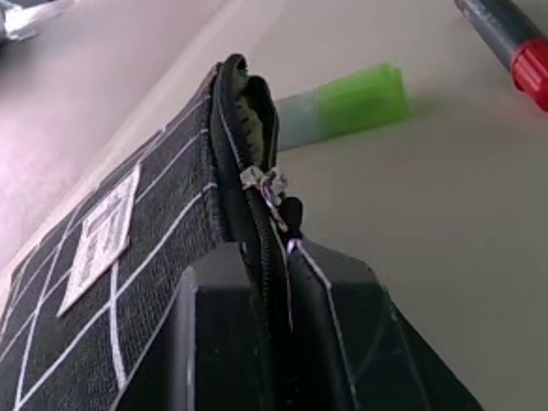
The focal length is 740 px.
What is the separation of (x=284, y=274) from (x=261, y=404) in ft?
0.142

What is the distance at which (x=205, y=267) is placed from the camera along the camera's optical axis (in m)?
0.087

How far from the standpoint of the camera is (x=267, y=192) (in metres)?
0.141

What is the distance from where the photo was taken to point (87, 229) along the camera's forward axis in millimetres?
190

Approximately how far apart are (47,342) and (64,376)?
1.9cm

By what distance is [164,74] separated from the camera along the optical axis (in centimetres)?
44.8

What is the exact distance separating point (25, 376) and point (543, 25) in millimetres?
251

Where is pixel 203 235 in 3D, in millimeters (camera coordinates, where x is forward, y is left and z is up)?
(136, 13, -6)

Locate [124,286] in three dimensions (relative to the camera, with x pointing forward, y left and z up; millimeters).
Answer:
(151, 31, -17)

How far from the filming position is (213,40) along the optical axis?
46.4 centimetres

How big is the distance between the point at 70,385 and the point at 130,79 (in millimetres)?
345

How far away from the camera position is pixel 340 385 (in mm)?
69

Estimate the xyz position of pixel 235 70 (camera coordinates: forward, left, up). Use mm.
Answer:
(177, 9, 32)

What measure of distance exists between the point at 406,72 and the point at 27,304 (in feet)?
0.662

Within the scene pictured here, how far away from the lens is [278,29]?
1.424 feet

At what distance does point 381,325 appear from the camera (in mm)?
75

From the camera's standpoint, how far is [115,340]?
0.140m
